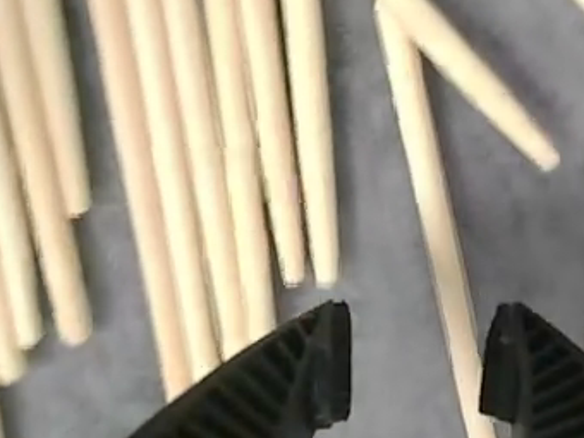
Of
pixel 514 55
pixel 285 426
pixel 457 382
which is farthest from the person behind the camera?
pixel 457 382

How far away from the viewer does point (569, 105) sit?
0.427 feet

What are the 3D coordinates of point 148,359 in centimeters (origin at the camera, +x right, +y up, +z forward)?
(-2.8, -2.8, 16.4)

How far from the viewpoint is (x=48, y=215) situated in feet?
0.483

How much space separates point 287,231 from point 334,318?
0.023 meters

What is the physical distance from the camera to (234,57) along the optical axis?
0.130m

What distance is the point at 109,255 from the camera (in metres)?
0.154

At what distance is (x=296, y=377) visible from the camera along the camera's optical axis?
0.112 meters

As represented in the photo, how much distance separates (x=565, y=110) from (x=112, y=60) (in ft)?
0.253

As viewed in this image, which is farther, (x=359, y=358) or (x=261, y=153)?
(x=359, y=358)

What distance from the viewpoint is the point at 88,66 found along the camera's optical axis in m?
0.139

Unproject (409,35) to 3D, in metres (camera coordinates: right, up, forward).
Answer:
(0.019, 0.031, 0.128)

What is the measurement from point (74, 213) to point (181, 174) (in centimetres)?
2.2

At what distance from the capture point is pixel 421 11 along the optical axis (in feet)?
0.404

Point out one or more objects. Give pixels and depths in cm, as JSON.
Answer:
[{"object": "single chopstick", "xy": [428, 177], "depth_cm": 13.7}]

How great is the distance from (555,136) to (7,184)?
0.319ft

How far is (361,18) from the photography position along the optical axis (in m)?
0.129

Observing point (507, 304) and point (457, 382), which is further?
point (457, 382)
